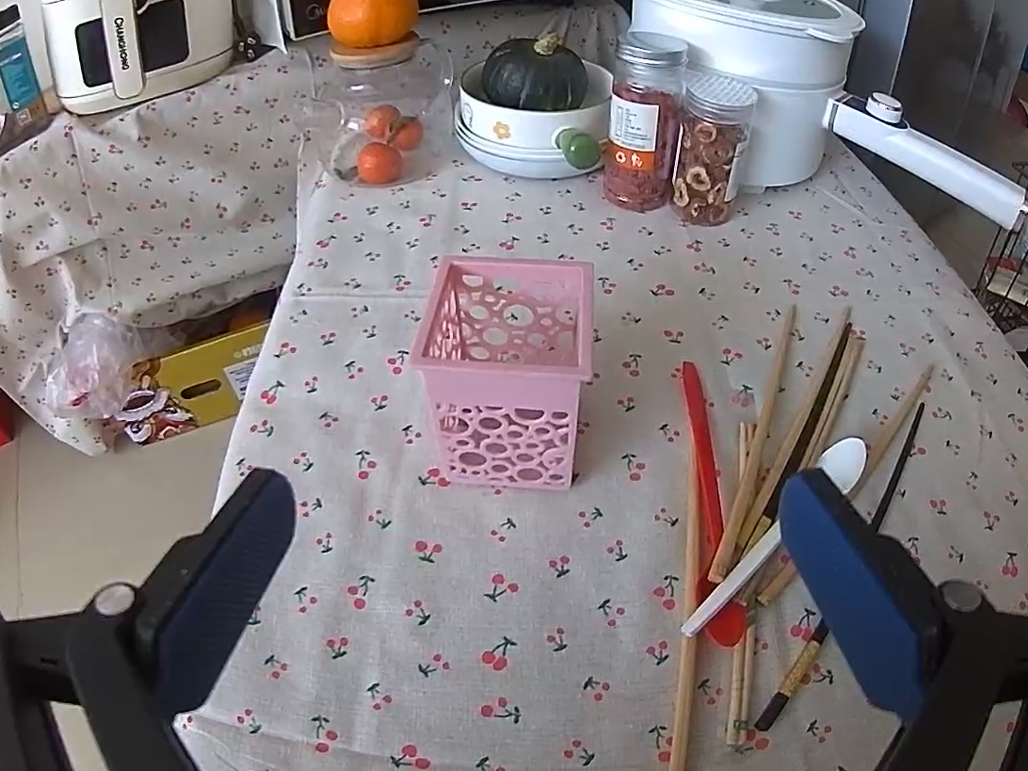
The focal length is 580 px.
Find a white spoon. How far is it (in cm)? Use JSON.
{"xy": [844, 459], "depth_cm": 29.7}
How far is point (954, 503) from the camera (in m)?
0.28
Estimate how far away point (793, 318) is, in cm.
40.0
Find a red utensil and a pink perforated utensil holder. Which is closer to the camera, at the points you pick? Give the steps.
Red utensil: pixel (730, 621), depth ~ 23.4 cm
Pink perforated utensil holder: pixel (505, 332), depth ~ 31.2 cm
Compare the depths: 23.4 < 31.2
Closer to the camera: red utensil
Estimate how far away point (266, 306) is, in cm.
69.0
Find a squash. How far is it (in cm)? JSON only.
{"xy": [531, 72], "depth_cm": 48.5}
